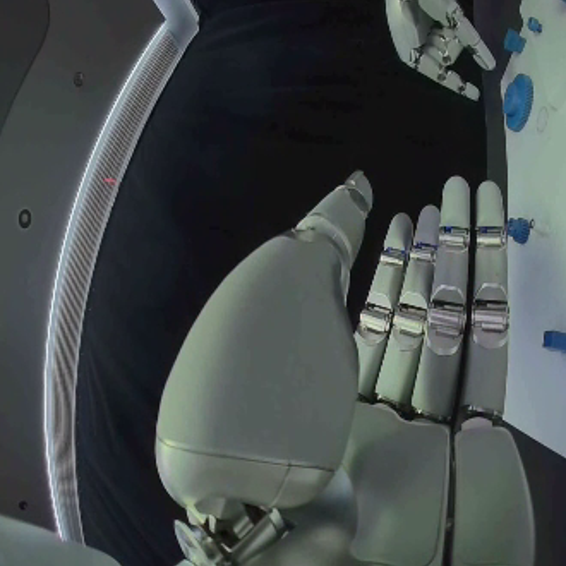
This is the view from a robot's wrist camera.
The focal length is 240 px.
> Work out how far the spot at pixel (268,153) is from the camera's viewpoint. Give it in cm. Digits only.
78.2
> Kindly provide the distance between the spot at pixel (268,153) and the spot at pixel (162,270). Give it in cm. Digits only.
53.6
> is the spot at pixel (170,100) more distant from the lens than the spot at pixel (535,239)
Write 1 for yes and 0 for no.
1
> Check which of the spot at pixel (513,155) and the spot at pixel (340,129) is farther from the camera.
spot at pixel (340,129)
